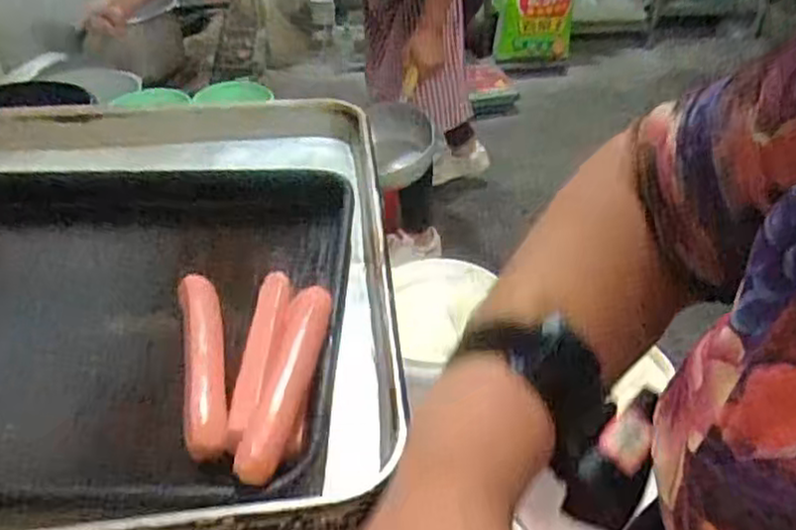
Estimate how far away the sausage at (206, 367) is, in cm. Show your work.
Edges: (199, 274), (207, 460)
Actual span ~ 10.1 cm
Span in pixels = sqrt((207 - 199)**2 + (460 - 274)**2) = 186 px
Focal length ~ 730 px
Depth = focal length * actual span / span in pixels = 730 * 10.1 / 186 = 39.6 cm
